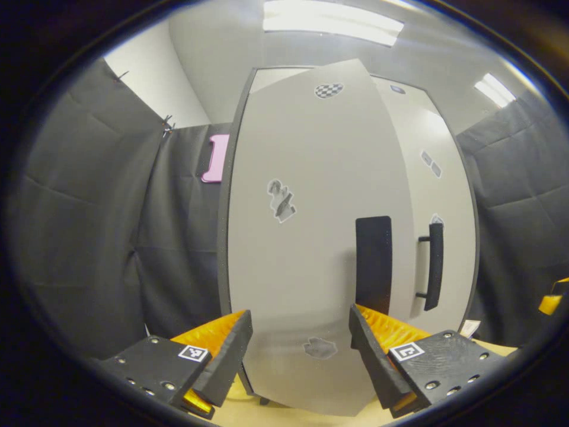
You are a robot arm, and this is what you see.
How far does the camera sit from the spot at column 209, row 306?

Roughly 76.2 cm.

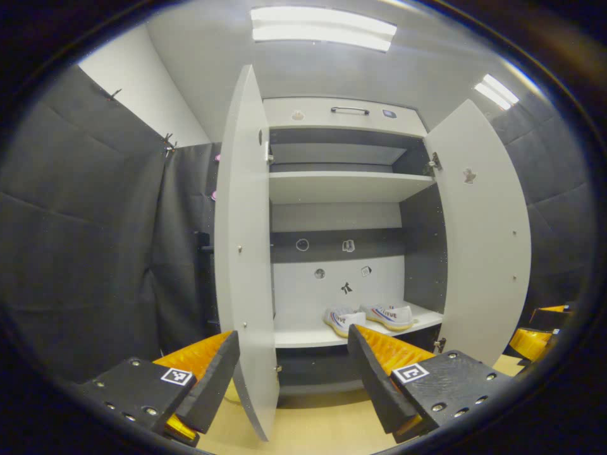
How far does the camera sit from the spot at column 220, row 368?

Roughly 8.7 cm.

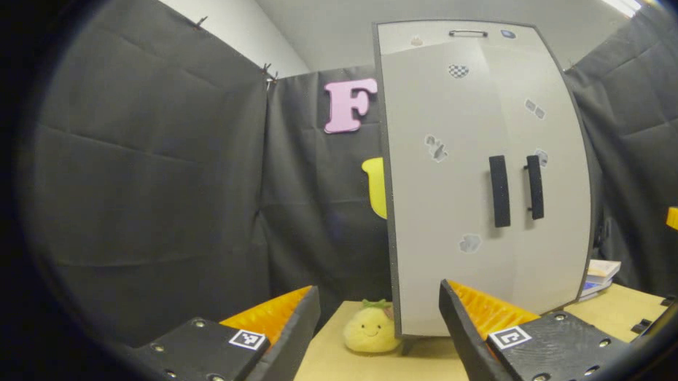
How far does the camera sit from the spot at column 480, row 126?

Roughly 39.4 cm.

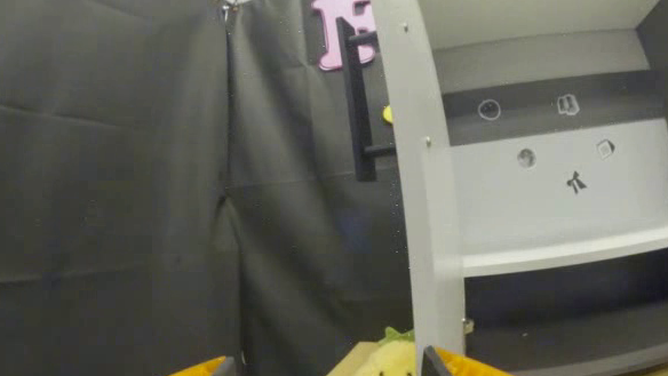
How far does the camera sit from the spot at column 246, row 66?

Roughly 112.6 cm.

